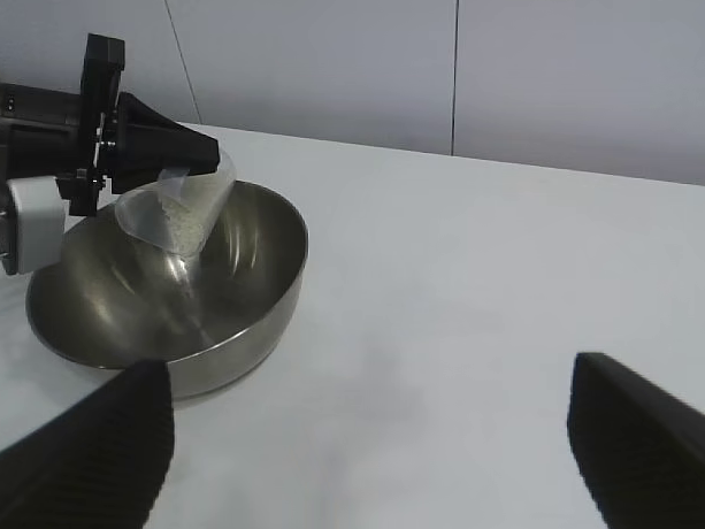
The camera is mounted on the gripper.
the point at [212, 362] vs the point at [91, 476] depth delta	323 mm
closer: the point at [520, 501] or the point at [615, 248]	The point at [520, 501]
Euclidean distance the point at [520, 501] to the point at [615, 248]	300 mm
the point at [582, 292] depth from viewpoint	538 mm
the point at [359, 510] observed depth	389 mm
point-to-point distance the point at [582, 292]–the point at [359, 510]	286 mm
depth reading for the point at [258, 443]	430 mm
